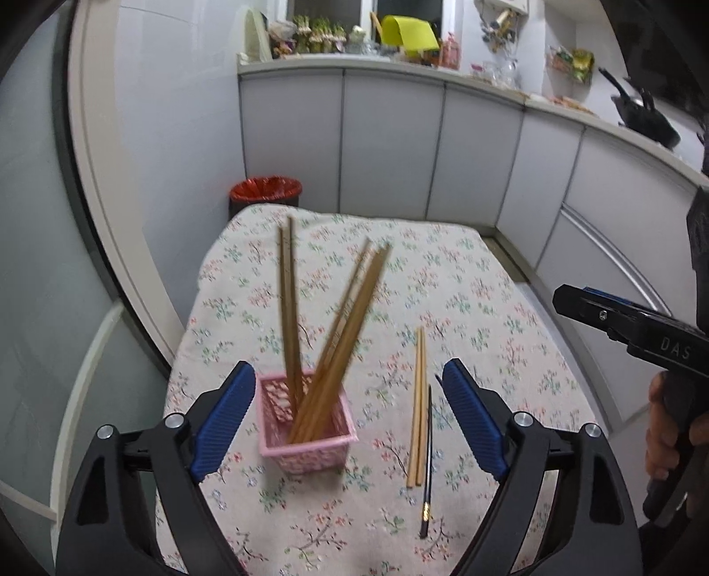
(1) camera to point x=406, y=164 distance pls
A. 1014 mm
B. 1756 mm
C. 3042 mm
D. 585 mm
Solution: A.
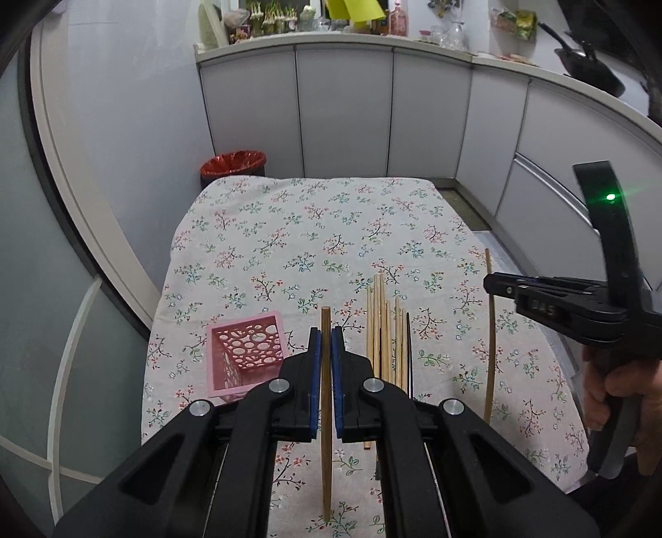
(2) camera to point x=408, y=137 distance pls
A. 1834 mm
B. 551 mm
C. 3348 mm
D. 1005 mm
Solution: D.
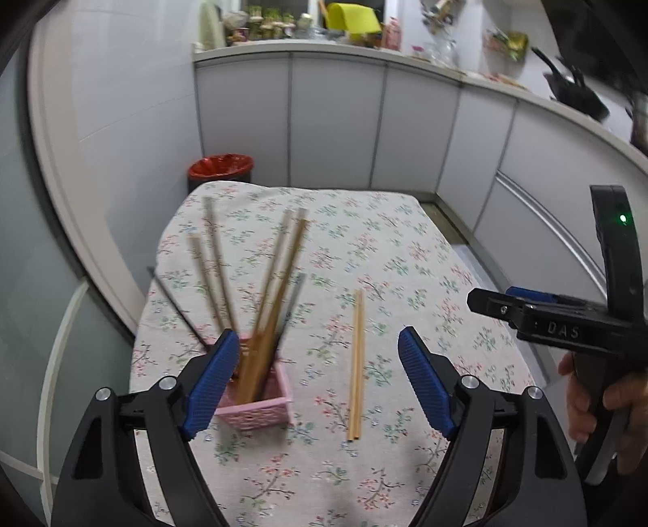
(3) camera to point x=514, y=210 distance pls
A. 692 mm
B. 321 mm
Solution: A.
